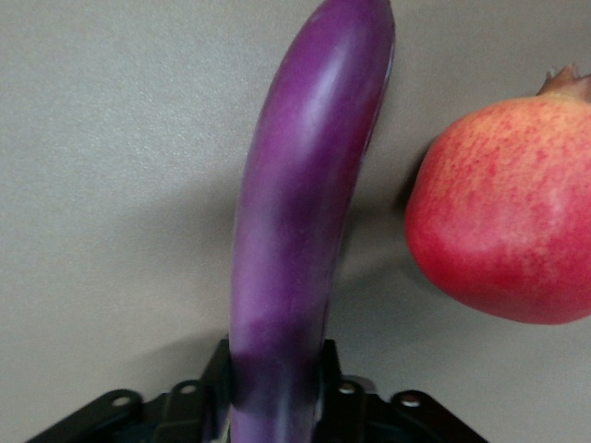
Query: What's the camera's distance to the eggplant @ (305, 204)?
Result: 113 mm
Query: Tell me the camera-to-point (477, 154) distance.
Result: 109 mm
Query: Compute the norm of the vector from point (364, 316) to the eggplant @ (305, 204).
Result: 74 mm
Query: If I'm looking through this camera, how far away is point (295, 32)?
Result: 132 mm
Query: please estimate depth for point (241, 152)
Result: 140 mm
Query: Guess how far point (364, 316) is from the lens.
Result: 162 mm
